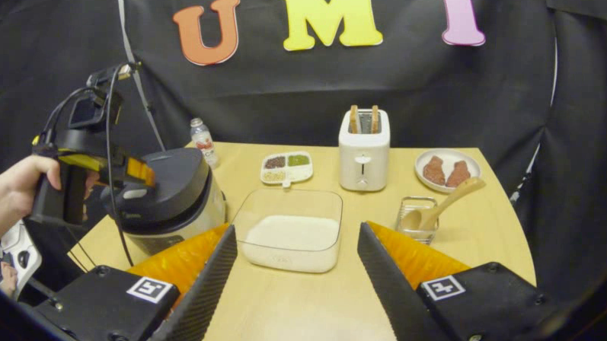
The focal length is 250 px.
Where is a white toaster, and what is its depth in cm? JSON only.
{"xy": [365, 146], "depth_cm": 55.8}
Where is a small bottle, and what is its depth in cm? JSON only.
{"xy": [199, 129], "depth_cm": 77.4}
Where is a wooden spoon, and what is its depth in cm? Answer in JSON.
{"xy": [420, 218], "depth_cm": 39.1}
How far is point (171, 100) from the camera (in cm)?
105.0
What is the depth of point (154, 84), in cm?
102.9
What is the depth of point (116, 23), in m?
0.758
